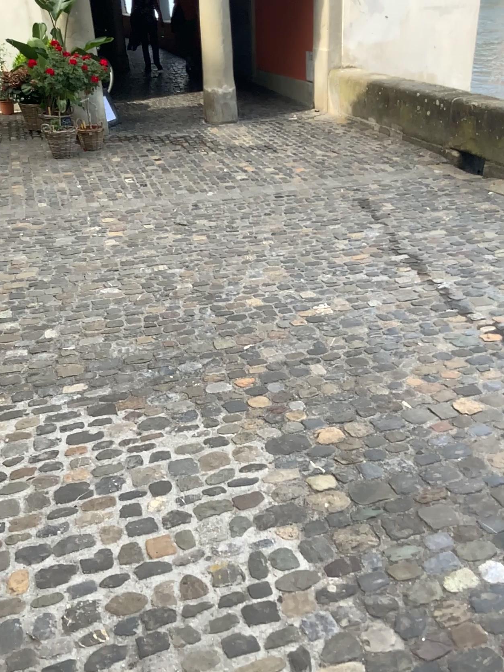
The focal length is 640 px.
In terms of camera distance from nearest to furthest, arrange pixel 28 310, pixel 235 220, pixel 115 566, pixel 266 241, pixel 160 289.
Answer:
pixel 115 566, pixel 28 310, pixel 160 289, pixel 266 241, pixel 235 220

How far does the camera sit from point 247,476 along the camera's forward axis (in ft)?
7.46

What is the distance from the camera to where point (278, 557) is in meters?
1.93

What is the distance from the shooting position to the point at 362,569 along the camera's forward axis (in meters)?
1.89

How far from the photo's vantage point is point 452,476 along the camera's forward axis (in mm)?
2258

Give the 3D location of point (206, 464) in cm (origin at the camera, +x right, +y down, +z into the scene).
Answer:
(-17, 47, 233)

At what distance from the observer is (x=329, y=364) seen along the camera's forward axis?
116 inches

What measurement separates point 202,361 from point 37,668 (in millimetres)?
1600

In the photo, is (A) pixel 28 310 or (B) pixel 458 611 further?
(A) pixel 28 310

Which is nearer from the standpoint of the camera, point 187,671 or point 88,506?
point 187,671

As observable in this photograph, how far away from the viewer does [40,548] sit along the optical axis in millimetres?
1960

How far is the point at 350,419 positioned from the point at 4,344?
177cm

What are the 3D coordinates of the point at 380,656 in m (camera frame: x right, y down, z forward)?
(0.33, 0.82, 1.63)

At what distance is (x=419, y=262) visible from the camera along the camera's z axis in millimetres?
4140

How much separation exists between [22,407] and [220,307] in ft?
4.11

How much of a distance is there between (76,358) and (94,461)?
0.81 meters

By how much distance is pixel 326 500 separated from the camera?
2158 mm

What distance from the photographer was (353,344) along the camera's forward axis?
3143 mm

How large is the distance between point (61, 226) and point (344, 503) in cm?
349

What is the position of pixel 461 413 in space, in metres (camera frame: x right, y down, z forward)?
(0.86, 0.31, 2.60)

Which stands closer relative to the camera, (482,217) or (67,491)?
(67,491)

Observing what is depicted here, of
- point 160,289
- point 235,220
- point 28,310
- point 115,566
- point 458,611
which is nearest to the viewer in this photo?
point 458,611

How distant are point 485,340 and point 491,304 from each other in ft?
1.55
